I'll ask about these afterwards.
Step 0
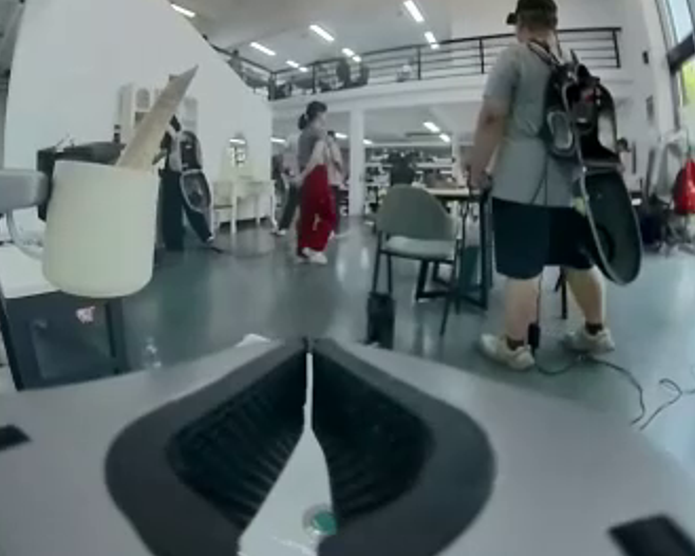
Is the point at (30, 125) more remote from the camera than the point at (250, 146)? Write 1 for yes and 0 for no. 0
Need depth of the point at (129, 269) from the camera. about 221 millimeters
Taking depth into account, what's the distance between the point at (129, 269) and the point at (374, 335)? about 370 millimeters
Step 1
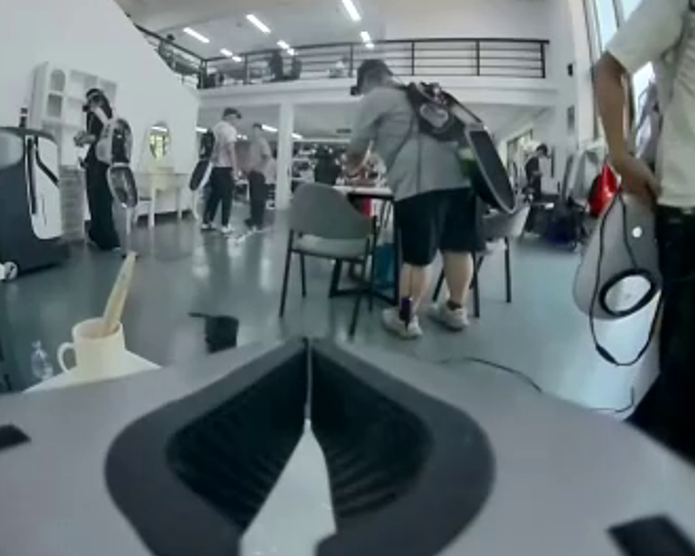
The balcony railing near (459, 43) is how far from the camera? about 5129 millimeters
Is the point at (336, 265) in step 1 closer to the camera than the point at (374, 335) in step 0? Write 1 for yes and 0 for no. 0
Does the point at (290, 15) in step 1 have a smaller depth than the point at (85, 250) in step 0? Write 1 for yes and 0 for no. 0
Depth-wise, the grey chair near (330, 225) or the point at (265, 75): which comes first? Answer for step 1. the grey chair near (330, 225)
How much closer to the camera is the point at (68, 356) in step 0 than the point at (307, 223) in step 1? 585 millimeters
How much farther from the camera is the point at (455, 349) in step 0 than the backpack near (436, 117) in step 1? 372 millimeters
